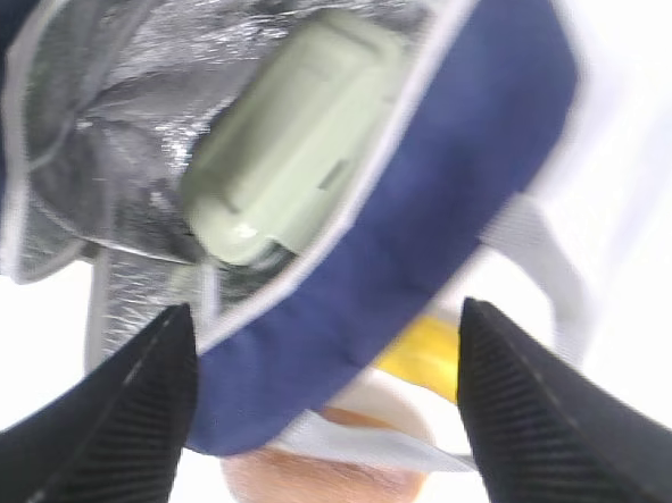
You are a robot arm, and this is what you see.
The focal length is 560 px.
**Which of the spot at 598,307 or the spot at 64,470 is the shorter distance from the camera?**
The spot at 64,470

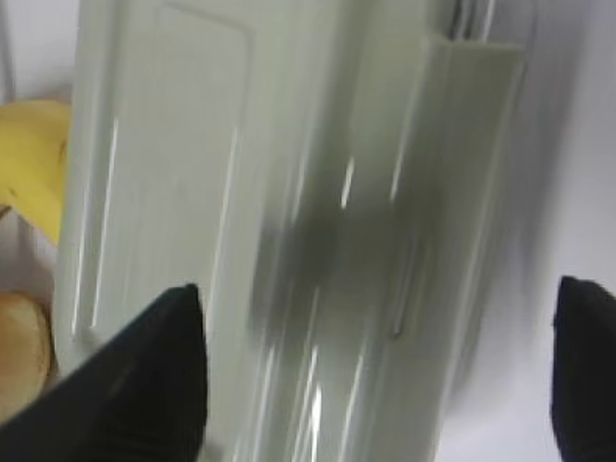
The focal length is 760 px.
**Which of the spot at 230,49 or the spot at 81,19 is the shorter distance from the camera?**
The spot at 230,49

